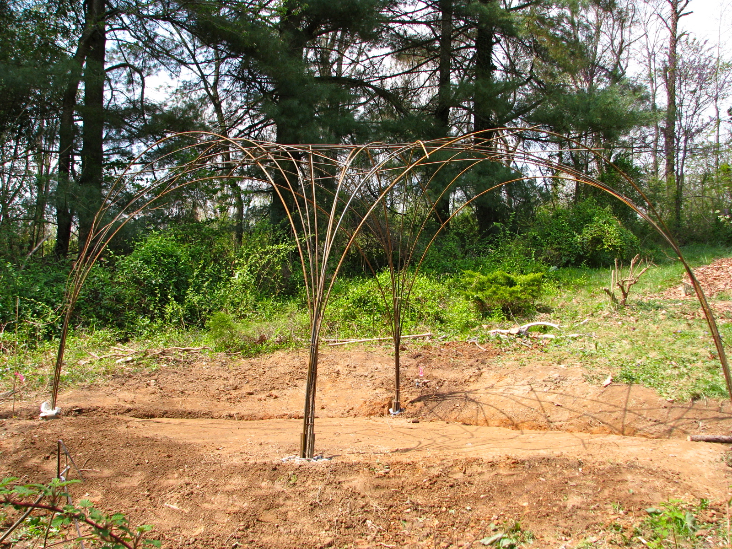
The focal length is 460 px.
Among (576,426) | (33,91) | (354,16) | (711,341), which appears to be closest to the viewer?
(576,426)

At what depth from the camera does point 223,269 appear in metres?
8.66

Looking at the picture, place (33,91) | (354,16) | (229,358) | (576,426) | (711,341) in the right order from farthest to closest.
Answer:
(354,16)
(33,91)
(229,358)
(711,341)
(576,426)

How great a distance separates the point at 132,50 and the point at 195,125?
194 cm

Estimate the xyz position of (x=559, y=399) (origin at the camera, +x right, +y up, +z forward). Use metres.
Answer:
(1.74, -1.12, 4.10)

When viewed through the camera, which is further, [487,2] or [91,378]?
[487,2]

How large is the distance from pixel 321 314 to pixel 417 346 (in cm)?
329

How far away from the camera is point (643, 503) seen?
2498 mm

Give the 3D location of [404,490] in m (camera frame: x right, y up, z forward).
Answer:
(0.22, -1.26, 2.66)

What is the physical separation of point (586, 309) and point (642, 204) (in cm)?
746

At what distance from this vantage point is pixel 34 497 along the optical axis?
2.53 meters

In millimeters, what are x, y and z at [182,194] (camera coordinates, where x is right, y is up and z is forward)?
(-3747, 1642, 9320)

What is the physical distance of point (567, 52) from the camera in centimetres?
1043

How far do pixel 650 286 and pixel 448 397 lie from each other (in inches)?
211

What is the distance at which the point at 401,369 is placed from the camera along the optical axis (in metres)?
5.27

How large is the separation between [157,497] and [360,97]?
9605mm

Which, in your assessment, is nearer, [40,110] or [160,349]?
[160,349]

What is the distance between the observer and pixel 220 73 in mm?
9398

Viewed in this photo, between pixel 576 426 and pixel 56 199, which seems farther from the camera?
pixel 56 199

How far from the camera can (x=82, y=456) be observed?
3002 mm

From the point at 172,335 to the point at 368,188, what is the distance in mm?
4126

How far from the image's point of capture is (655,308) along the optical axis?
21.2 ft

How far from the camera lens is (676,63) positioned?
606 inches
